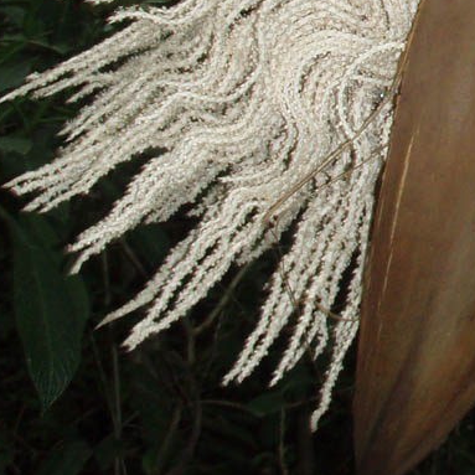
Q1. I'd like to know the distance between the white flowering tassel near (267, 72) and the green leaf near (46, 308).
A1. ~0.444 meters

Q2. Let me know the depth of the green leaf near (46, 308).
A2. That's 1.201 meters.

Q3. Taking depth into account, what's the distance between the spot at pixel (372, 341) and the spot at pixel (139, 70)?
A3. Straight line: 0.263 meters.

Q4. Quick one: depth of the white flowering tassel?
A4. Around 0.879 meters.

Q5. From the camera, how far is the spot at pixel (373, 403)?
A5. 0.805 meters from the camera.

Q6. What is the range offset of the spot at pixel (139, 70) behind the spot at pixel (372, 341)?
A6. Roughly 0.120 meters.

